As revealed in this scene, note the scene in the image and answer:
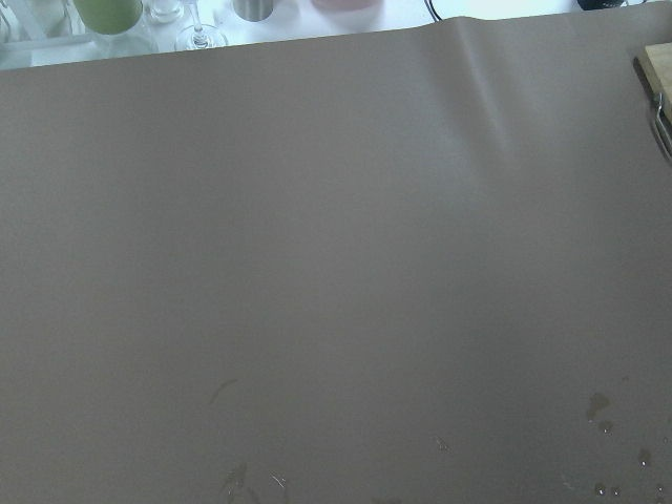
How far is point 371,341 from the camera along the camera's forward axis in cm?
48.3

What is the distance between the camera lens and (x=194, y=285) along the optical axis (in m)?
0.48

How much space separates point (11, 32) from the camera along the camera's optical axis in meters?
0.65

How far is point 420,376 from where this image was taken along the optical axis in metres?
0.48

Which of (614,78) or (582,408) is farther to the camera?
(614,78)

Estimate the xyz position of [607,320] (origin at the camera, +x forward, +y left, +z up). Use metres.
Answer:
(0.513, -0.285, -0.069)

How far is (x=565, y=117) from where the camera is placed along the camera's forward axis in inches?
22.79

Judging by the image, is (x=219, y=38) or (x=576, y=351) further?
(x=219, y=38)

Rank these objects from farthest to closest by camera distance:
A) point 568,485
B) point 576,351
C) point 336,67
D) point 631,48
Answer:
point 631,48, point 336,67, point 576,351, point 568,485

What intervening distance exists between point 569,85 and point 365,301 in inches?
14.62

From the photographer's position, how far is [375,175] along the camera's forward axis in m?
0.53

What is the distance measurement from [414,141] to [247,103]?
0.19 metres

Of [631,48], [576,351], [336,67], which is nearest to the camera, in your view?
[576,351]

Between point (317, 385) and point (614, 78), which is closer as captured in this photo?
point (317, 385)

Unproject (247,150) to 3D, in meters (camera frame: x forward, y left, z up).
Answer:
(0.528, 0.096, 0.113)

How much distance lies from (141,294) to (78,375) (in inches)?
3.57

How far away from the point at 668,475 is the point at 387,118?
1.524ft

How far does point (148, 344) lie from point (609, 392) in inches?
18.02

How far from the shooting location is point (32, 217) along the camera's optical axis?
19.12 inches

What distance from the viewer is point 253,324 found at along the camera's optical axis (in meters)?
0.48

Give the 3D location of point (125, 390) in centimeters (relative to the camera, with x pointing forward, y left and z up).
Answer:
(44.9, 19.4, -12.4)

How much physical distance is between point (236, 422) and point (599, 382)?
0.36 metres

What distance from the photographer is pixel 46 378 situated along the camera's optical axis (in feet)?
1.46
